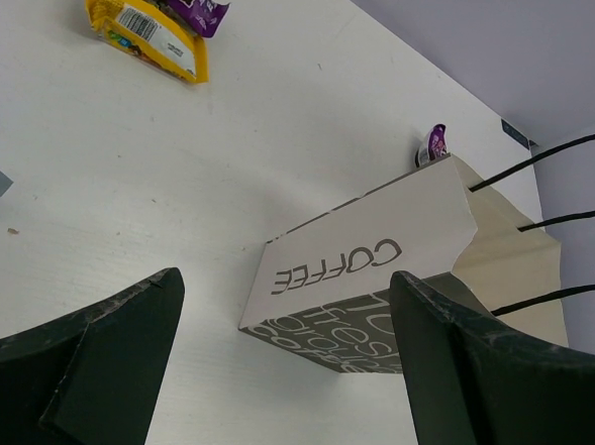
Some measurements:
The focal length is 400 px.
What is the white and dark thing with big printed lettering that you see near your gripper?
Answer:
It's an open box or holder labelled for coffee, with thin dark sticks poking out of it.
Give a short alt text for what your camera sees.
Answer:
Gripper over a coffee box and snack wrappers
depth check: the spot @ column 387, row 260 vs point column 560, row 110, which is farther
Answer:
Point column 560, row 110.
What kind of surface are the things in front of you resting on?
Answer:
A plain, pale flat surface
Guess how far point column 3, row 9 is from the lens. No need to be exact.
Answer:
33 centimetres.
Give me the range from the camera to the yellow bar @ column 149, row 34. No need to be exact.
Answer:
36 centimetres.
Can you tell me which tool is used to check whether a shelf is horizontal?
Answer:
A spirit level
